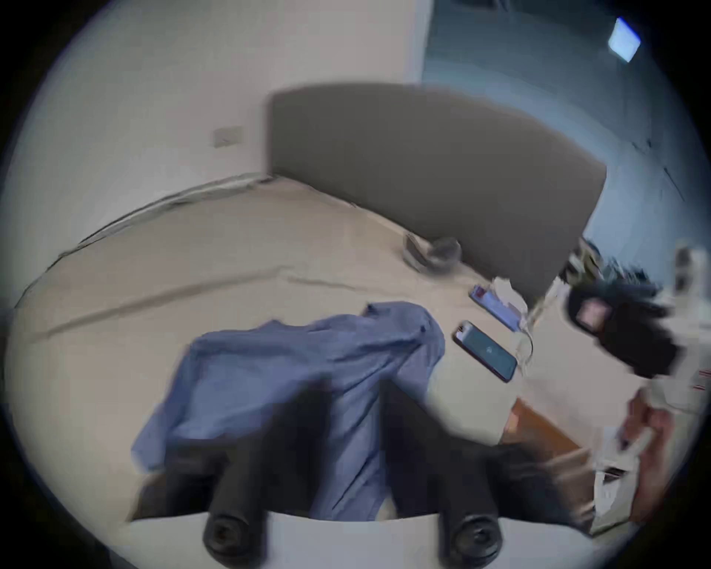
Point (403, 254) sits 22.2 inches from the camera.
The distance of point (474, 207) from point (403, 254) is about 10.0 inches.
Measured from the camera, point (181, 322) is 11.6 inches away.
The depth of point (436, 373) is 12.9 inches.
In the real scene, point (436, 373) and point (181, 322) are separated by 18.4 inches, point to point.
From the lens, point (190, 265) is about 15.9 inches away.
